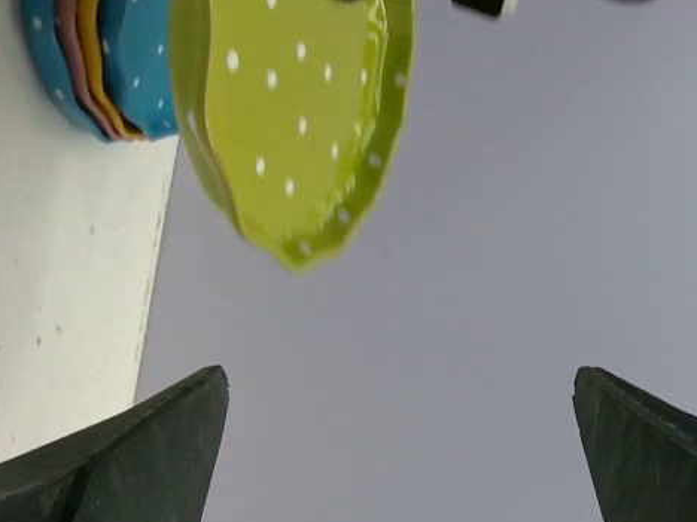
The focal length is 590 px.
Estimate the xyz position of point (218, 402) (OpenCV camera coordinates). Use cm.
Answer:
(-3.1, 3.4, 14.4)

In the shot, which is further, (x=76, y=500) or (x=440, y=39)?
(x=440, y=39)

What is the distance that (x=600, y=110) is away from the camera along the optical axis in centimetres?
70.0

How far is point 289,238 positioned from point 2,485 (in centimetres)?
22.3

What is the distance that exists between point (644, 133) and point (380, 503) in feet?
1.77

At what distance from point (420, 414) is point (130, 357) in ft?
1.04

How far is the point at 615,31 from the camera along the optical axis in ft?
2.36

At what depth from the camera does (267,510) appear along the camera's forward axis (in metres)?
0.63

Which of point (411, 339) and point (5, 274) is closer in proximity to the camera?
point (5, 274)

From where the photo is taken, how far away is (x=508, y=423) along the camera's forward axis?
638mm

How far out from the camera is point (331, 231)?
33.1 cm

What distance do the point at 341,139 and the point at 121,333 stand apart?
377 mm

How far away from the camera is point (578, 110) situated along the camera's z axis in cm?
70.2

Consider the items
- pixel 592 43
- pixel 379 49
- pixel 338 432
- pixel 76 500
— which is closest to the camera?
pixel 76 500

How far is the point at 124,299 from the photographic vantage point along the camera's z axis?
601 mm

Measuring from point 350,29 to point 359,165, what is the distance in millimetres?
75

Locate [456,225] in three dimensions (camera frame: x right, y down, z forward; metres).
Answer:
(0.127, -0.042, 0.683)

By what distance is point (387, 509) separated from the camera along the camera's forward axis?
0.63m

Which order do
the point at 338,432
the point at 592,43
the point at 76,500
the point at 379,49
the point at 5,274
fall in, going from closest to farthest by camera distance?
the point at 76,500, the point at 379,49, the point at 5,274, the point at 338,432, the point at 592,43

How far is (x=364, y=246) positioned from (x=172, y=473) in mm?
572

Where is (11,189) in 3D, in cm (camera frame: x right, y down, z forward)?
(-22.1, -4.6, 40.8)

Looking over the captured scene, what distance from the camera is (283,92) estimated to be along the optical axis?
0.900ft
